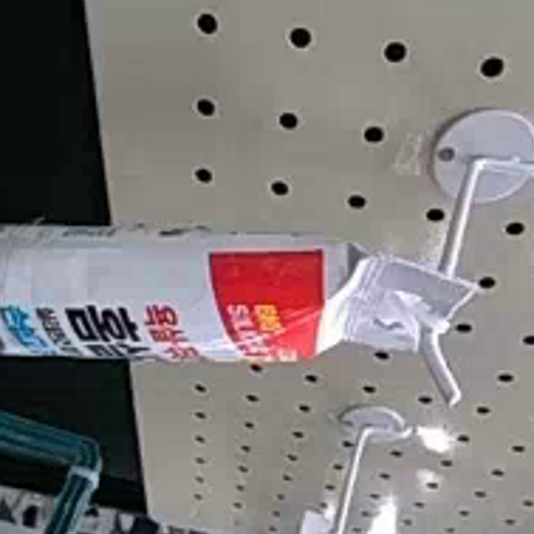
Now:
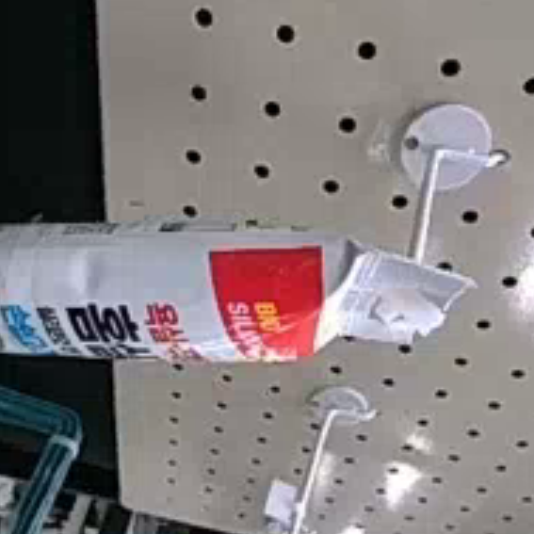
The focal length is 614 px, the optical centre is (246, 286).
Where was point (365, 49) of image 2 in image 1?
[394, 51]
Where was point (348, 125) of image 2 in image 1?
[375, 135]
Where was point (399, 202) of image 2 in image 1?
[435, 215]
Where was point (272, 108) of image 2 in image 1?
[289, 120]
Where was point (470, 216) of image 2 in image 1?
[515, 228]
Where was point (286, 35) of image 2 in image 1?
[301, 39]
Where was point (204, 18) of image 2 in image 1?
[208, 24]
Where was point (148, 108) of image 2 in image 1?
[151, 126]
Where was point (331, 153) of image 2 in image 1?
[357, 167]
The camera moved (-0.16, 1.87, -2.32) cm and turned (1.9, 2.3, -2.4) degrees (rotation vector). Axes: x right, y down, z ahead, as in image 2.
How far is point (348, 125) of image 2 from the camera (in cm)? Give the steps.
Same point in image 1: (375, 135)
Lens distortion: small
Corrected for the turn = (375, 135) rotated by (-1.9, -2.3, 2.4) degrees = (354, 162)
Disparity in y = 162 − 125 = 37 px
Pixels from centre = 162 − 286 = -124 px
Depth = (focal length × move down − pixels from centre × move ahead) ÷ disparity = (614 × 1.87 − (-124) × (-2.32)) ÷ 37 = (1148.18 − 287.68) ÷ 37 = 860.5 ÷ 37 = 23.3 cm
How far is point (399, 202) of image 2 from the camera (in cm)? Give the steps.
Same point in image 1: (435, 215)
Lens distortion: small
Corrected for the turn = (435, 215) rotated by (-1.9, -2.3, 2.4) degrees = (410, 244)
Disparity in y = 244 − 202 = 42 px
Pixels from centre = 244 − 286 = -42 px
Depth = (focal length × move down − pixels from centre × move ahead) ÷ disparity = (614 × 1.87 − (-42) × (-2.32)) ÷ 42 = (1148.18 − 97.44) ÷ 42 = 1050.74 ÷ 42 = 25.0 cm
